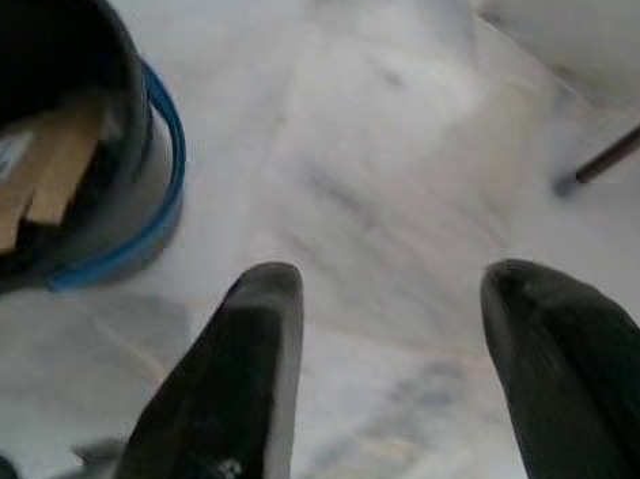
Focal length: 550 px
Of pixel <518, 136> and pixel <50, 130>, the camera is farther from pixel <518, 136>.
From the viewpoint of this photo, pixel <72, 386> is 0.659 metres away.
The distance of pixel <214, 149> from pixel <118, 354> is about 0.279 metres.
